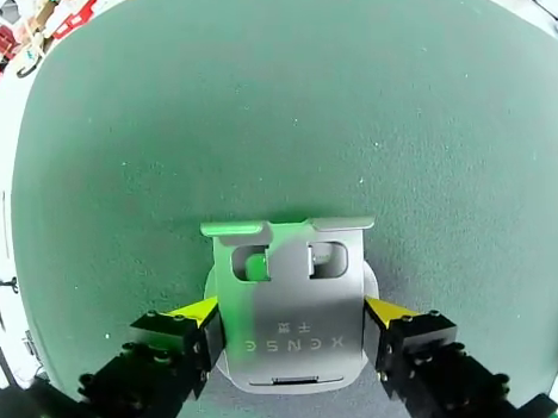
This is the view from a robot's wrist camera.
point (303, 116) observed depth ... 11.4 cm
depth margin point (349, 12) over point (327, 226) ... 2.8 cm
depth to point (223, 388) ... 10.7 cm
